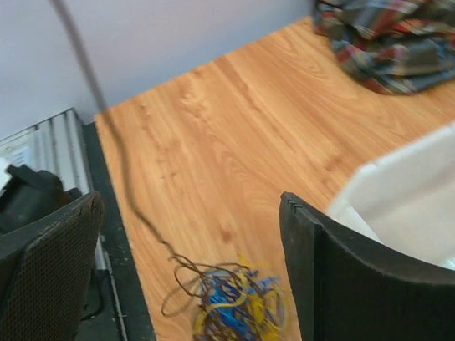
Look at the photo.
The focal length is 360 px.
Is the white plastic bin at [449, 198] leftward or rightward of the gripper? Right.
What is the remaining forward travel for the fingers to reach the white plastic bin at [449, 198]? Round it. 14 cm.
